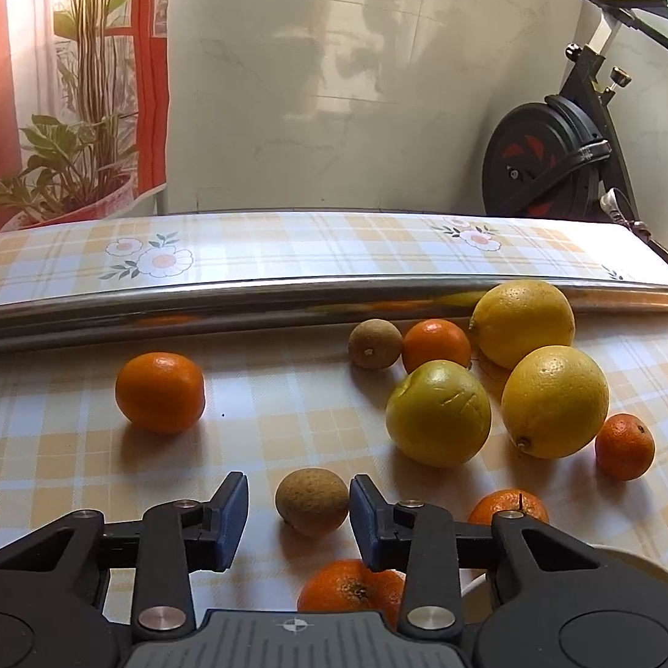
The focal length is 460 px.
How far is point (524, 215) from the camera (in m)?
1.127
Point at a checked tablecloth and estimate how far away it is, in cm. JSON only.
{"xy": [0, 452], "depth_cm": 18.2}
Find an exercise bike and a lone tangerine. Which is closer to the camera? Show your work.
Exercise bike: pixel (549, 152), depth ≈ 97.9 cm
Lone tangerine: pixel (160, 392), depth ≈ 18.5 cm
Compare the depths: 18.5 < 97.9
Answer: lone tangerine
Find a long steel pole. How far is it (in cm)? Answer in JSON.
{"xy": [244, 305], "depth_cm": 23.9}
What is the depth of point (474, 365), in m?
0.257
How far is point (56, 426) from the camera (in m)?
0.197
